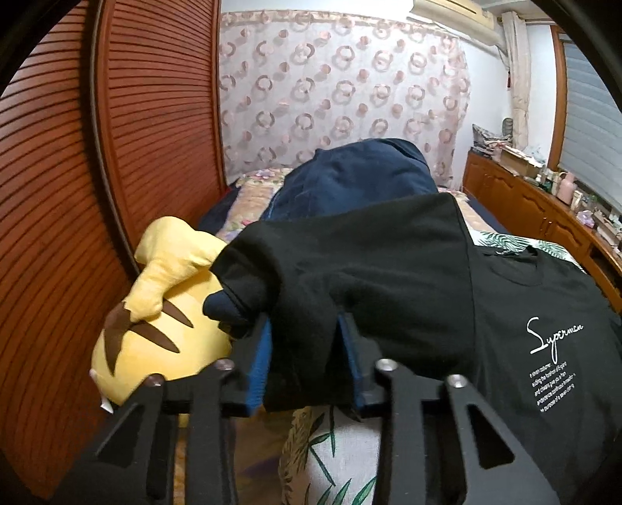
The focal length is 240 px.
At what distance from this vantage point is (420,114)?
5.288 ft

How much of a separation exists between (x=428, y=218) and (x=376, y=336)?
95 millimetres

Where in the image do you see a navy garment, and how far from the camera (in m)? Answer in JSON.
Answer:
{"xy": [350, 179], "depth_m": 0.234}

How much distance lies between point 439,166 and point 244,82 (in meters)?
1.862

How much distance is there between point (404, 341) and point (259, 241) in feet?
0.323

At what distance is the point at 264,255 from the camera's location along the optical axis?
0.435 feet

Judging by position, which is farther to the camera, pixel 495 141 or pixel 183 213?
pixel 495 141

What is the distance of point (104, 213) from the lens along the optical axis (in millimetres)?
387

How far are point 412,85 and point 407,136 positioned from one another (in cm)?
48.9

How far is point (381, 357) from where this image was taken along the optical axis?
81 millimetres

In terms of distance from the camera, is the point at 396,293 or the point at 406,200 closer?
the point at 396,293

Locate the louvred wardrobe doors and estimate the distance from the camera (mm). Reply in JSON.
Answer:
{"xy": [136, 136], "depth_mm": 440}

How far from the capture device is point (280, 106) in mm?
1668

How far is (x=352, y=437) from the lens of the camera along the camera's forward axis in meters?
0.125

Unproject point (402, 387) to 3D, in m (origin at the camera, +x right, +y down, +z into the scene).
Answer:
(0.030, 0.038, 0.063)

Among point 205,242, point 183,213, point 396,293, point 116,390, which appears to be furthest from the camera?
point 183,213

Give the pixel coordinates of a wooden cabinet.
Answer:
[524, 205]

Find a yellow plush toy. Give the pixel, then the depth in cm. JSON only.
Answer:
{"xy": [155, 330], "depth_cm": 26.5}

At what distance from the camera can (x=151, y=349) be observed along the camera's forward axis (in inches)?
9.70

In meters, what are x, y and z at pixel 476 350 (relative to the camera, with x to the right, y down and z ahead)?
(0.092, 0.047, 0.100)

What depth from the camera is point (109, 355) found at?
21.0 centimetres
